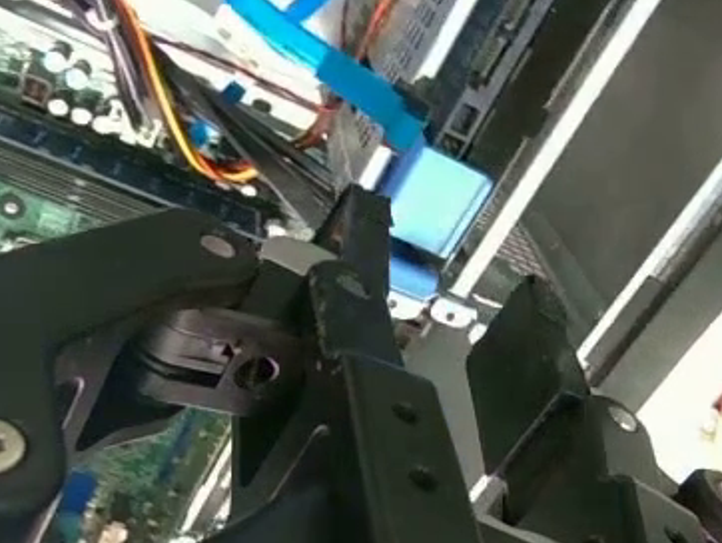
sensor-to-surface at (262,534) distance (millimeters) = 76
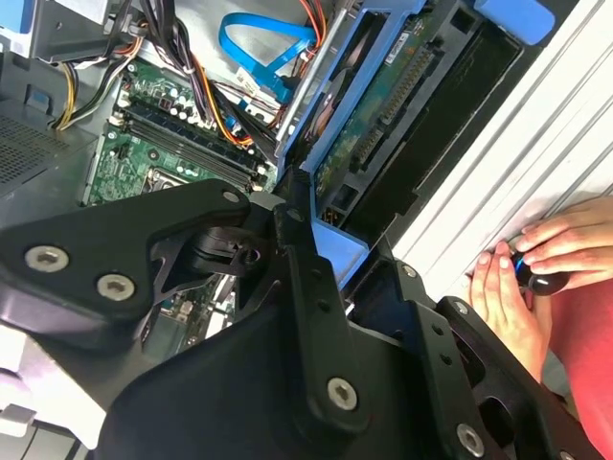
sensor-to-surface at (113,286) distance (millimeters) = 67
